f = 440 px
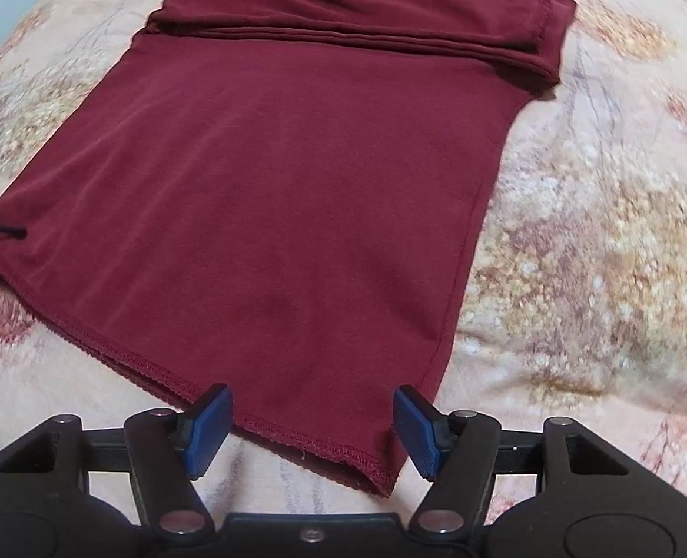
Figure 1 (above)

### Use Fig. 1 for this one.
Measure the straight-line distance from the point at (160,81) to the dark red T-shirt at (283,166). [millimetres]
The dark red T-shirt at (283,166) lies at a distance from the point at (160,81) of about 186 mm.

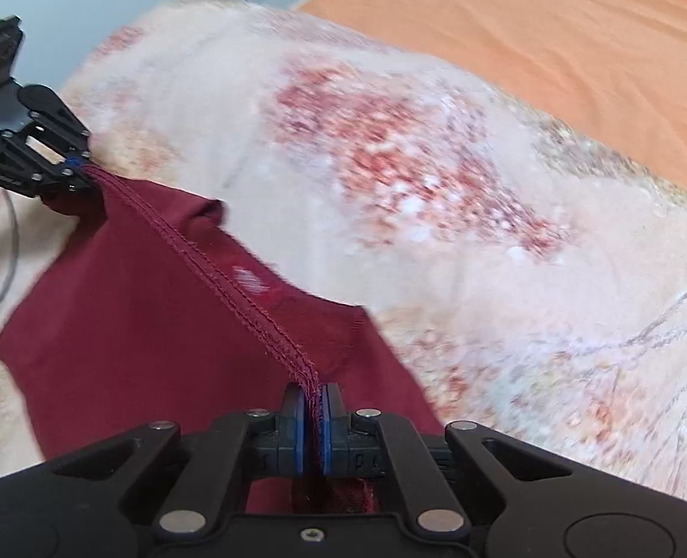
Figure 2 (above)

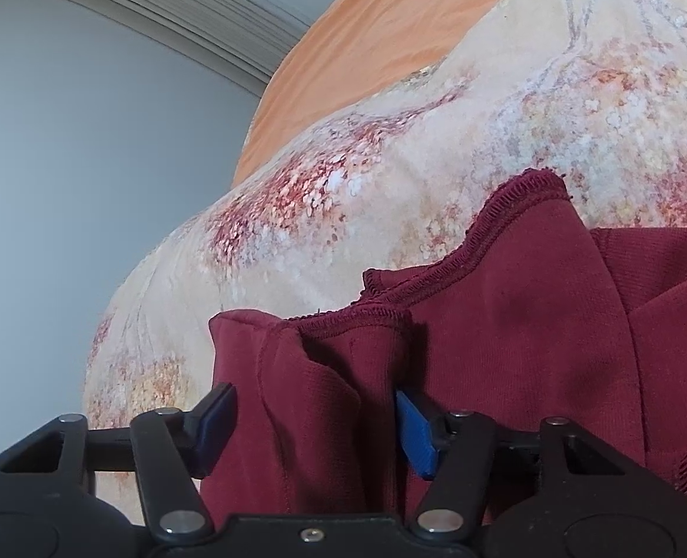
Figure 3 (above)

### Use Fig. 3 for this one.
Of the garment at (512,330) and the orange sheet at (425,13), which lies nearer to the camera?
Out of the garment at (512,330) and the orange sheet at (425,13), closest to the camera is the garment.

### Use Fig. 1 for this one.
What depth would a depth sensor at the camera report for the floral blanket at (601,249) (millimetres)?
From where the picture was taken, the floral blanket at (601,249) is about 244 mm away.

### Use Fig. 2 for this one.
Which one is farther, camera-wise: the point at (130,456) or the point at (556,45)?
When the point at (130,456) and the point at (556,45) are compared by camera distance, the farther is the point at (556,45).

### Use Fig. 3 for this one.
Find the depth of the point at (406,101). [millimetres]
The point at (406,101) sits 298 mm from the camera.

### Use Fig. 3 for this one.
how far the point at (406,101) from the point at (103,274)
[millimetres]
The distance of the point at (406,101) from the point at (103,274) is about 1533 mm.

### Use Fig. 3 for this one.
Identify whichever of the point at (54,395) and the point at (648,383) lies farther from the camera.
Of the point at (54,395) and the point at (648,383), the one sitting further away is the point at (54,395).

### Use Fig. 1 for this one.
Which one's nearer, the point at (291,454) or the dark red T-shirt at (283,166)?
Between the dark red T-shirt at (283,166) and the point at (291,454), the nearer to the camera turns out to be the point at (291,454).

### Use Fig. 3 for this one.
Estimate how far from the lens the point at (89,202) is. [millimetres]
The image puts the point at (89,202) at a depth of 1538 mm.

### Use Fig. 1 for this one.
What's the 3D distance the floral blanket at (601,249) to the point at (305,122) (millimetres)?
Measured point to point, the floral blanket at (601,249) and the point at (305,122) are 223 mm apart.

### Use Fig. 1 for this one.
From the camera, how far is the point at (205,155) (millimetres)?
From where the picture was taken, the point at (205,155) is about 300 mm away.

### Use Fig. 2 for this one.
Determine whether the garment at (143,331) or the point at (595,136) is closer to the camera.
Depth-wise, of the garment at (143,331) and the point at (595,136), the nearer is the garment at (143,331).

